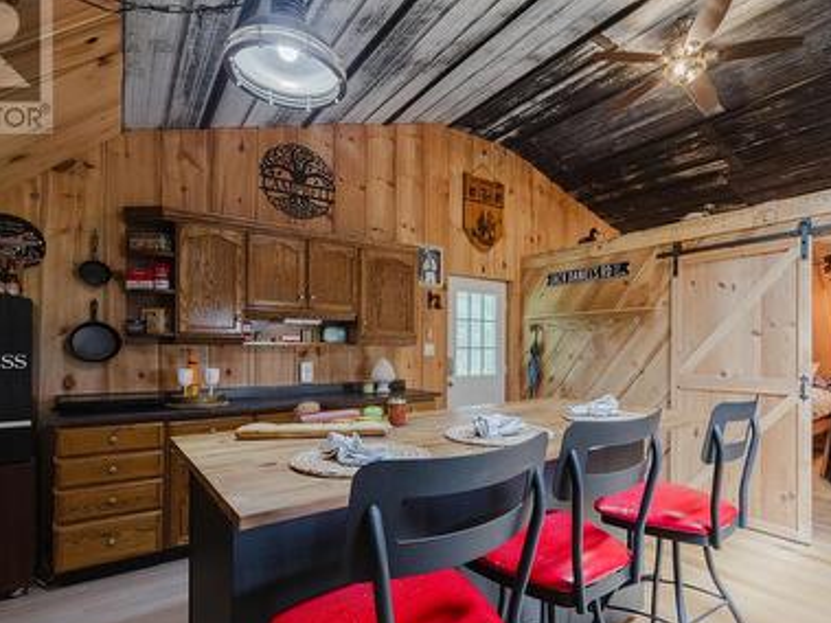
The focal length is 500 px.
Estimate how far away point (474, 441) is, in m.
1.717
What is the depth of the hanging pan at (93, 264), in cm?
322.8
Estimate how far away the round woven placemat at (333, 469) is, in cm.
132.0
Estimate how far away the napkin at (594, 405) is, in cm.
223.0
